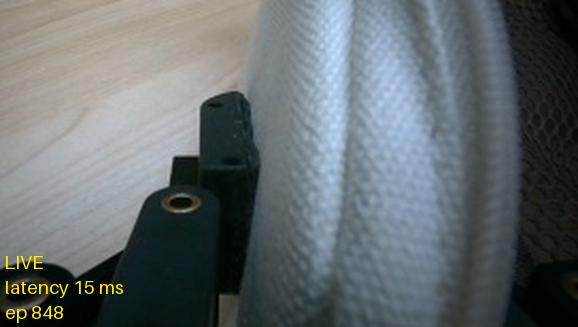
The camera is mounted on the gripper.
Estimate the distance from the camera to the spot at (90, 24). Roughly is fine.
22 cm
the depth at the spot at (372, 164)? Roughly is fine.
7 cm
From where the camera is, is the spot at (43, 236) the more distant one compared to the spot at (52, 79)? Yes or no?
No
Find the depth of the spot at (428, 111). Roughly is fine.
7 cm
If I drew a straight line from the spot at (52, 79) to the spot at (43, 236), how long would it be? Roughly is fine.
8 cm
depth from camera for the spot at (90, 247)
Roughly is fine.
16 cm
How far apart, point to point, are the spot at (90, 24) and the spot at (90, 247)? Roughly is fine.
12 cm
